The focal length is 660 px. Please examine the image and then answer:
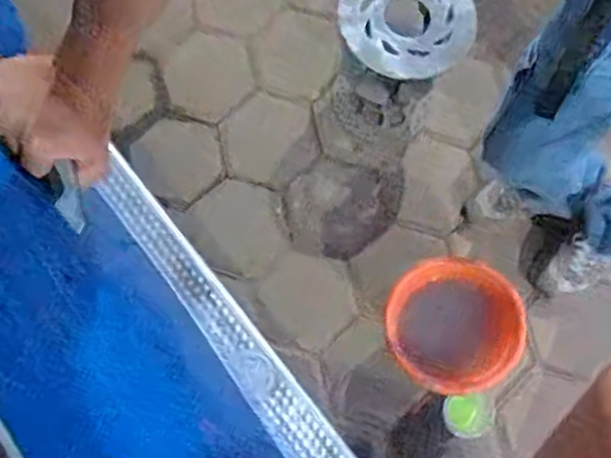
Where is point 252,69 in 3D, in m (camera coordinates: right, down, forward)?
(-0.106, -0.330, 1.441)

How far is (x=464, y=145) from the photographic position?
1.347m

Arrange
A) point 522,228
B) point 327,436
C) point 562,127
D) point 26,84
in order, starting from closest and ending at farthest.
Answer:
1. point 26,84
2. point 562,127
3. point 327,436
4. point 522,228

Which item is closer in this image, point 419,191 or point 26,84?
point 26,84

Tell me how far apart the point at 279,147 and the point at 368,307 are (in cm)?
37.3

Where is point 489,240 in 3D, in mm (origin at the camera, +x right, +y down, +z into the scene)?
(363, 23, 1278)

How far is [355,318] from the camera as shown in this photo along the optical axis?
128.7cm

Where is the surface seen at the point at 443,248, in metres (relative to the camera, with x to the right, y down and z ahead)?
(0.278, 0.040, 1.304)

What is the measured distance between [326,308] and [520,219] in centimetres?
42.3

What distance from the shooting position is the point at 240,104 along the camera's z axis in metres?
1.395

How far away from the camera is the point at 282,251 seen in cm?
130.7

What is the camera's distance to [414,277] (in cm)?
116.3

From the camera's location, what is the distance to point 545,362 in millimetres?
1249

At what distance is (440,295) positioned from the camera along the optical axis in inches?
45.10

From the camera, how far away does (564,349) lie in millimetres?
1249

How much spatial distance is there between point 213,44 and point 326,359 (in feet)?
2.286

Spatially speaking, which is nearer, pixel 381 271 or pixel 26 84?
pixel 26 84

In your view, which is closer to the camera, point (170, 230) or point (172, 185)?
point (170, 230)

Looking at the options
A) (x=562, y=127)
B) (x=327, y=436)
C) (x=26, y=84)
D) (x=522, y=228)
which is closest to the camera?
(x=26, y=84)

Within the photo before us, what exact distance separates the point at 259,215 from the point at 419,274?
1.160 feet

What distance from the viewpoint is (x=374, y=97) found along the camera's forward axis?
4.110 feet

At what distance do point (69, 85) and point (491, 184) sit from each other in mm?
899

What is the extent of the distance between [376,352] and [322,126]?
1.560 ft
